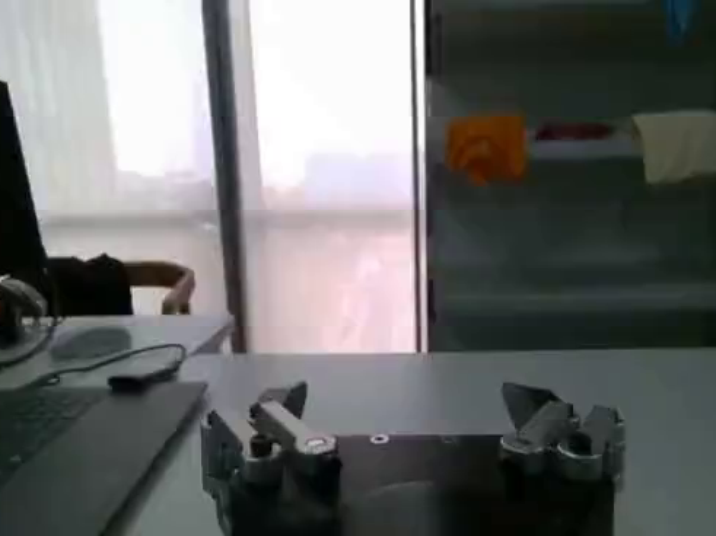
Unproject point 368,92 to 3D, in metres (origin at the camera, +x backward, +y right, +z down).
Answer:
(-1.673, 0.037, -0.608)

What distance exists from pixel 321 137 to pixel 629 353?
1.348 m

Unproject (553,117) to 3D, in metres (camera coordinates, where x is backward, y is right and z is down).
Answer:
(-1.457, 0.602, -0.464)

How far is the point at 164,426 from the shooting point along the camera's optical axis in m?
0.438

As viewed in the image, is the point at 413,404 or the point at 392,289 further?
the point at 392,289

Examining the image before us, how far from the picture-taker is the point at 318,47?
167.6 cm

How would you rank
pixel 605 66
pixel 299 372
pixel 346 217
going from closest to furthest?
pixel 299 372
pixel 605 66
pixel 346 217

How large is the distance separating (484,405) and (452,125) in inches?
30.89

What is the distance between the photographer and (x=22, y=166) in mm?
846

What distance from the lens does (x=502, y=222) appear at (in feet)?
4.875

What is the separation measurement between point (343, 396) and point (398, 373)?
3.37 inches

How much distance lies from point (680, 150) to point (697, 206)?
487 millimetres

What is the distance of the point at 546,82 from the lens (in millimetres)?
1440

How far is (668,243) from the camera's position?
1456mm

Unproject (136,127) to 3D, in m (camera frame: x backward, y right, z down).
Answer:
(-1.815, -0.820, -0.521)

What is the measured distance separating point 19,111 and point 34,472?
6.370 feet

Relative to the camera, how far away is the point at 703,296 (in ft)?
3.656

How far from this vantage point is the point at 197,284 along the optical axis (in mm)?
1895

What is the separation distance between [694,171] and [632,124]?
17.9 centimetres

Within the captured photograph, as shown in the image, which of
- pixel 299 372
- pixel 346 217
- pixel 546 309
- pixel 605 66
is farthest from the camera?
pixel 346 217

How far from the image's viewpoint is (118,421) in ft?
1.477

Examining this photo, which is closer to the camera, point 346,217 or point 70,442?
point 70,442

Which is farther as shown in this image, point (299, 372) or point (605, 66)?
point (605, 66)
